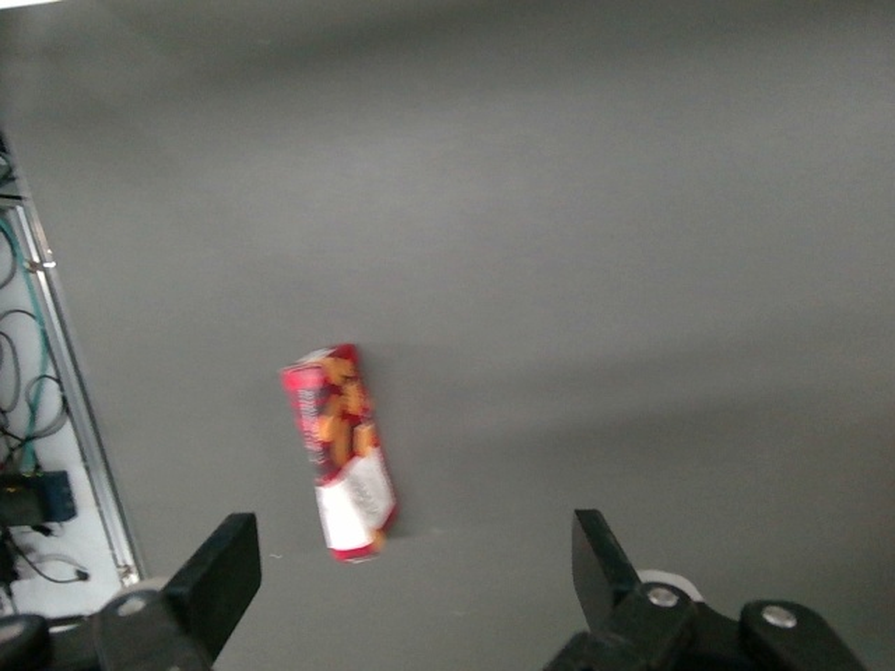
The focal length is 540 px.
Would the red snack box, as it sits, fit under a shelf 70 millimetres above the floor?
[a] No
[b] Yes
[a] No
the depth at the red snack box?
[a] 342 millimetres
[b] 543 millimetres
[b] 543 millimetres
